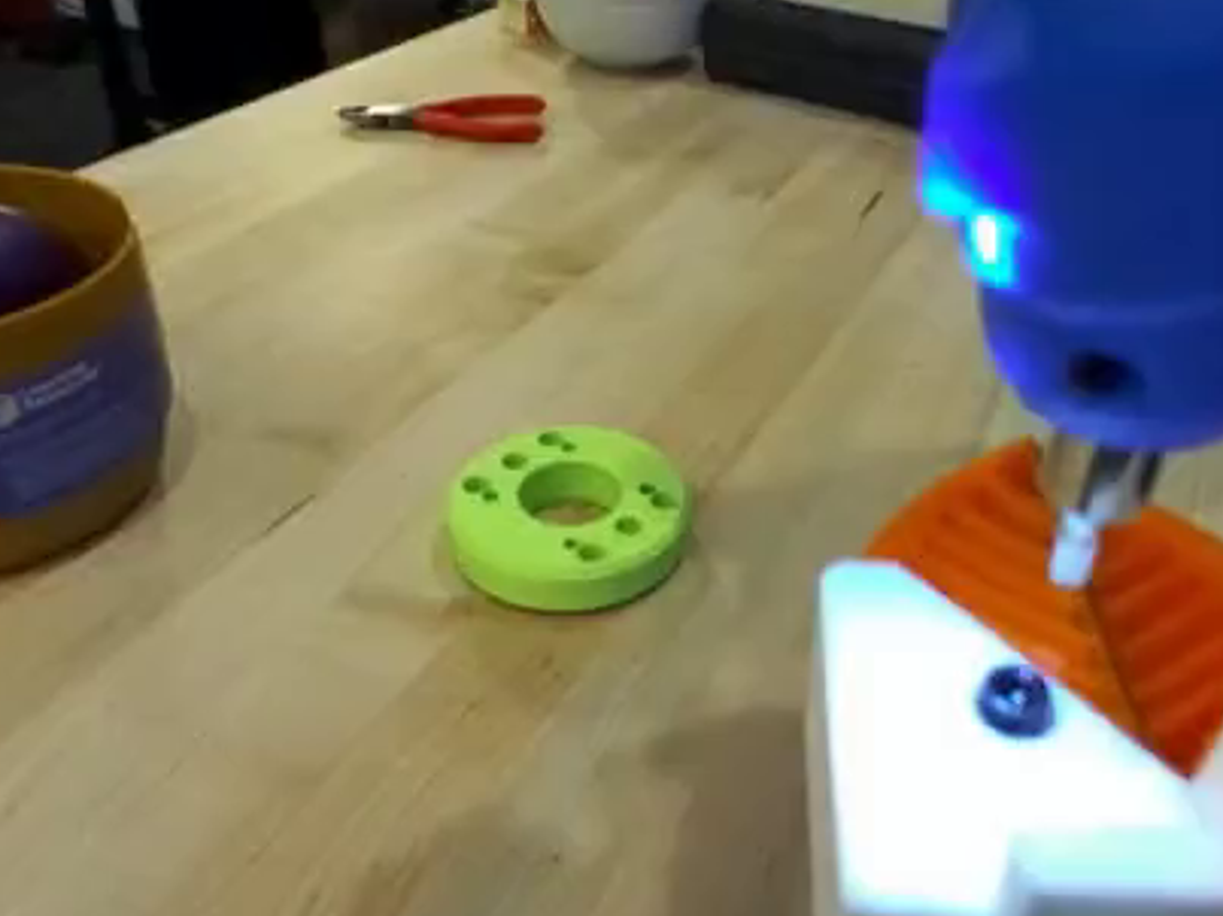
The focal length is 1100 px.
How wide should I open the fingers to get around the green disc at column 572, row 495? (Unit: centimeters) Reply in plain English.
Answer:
The width across the green disc at column 572, row 495 works out to 8.6 centimeters.
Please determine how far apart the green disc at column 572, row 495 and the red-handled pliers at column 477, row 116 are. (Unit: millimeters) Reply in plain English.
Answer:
A string stretched from the green disc at column 572, row 495 to the red-handled pliers at column 477, row 116 would measure 425 millimeters.
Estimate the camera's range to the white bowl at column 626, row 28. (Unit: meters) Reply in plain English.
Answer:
The white bowl at column 626, row 28 lies at roughly 0.819 meters from the camera.
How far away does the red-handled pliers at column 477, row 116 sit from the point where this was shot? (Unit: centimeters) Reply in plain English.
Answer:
The camera sees the red-handled pliers at column 477, row 116 at a depth of 75.5 centimeters.
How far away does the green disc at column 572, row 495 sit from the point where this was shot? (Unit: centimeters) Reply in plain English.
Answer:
The z-distance from the camera to the green disc at column 572, row 495 is 42.7 centimeters.
